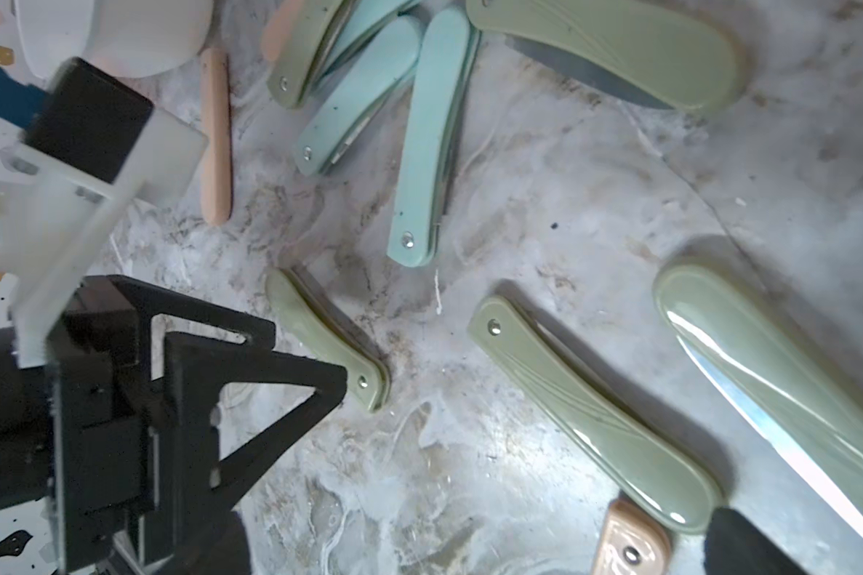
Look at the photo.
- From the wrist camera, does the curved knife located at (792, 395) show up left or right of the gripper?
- From the hand's current position, the curved knife located at (792, 395) is to the right.
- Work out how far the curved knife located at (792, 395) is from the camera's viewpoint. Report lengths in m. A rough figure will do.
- Looking through the camera, the curved knife located at (792, 395) is about 0.12 m away.
